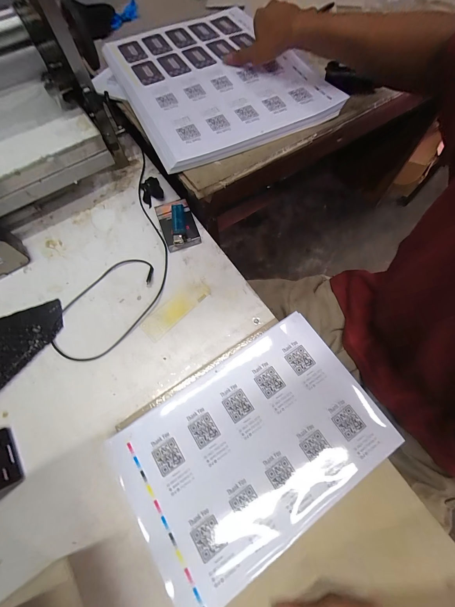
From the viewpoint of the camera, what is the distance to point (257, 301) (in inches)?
16.16

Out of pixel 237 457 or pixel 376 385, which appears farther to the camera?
pixel 376 385

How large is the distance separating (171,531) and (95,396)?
0.195m

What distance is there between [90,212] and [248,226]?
917mm

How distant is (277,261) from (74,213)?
911 millimetres

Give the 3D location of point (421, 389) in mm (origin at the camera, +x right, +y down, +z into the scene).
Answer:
(277, 123, 359)

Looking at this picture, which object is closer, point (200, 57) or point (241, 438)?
point (241, 438)

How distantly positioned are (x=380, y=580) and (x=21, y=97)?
2.696 feet

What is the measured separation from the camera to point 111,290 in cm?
43.1

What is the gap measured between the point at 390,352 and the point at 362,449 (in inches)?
5.66

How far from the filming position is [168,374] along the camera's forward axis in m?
0.371

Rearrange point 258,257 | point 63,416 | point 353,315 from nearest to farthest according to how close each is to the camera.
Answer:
point 63,416
point 353,315
point 258,257

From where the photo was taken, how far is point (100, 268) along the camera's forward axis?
0.446 metres

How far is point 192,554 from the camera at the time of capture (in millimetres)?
285

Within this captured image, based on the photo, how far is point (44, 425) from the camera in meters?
0.353

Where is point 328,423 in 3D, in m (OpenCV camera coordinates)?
(0.133, 0.158, 0.331)

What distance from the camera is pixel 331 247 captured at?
4.131 ft

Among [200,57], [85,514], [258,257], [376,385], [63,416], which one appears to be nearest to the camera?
[85,514]

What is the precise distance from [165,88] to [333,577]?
2.520ft

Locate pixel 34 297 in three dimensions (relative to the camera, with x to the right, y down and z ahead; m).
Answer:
(-0.330, -0.010, 0.431)

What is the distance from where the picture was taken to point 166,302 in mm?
412

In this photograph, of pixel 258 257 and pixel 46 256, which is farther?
pixel 258 257

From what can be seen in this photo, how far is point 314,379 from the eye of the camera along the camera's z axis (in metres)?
0.352
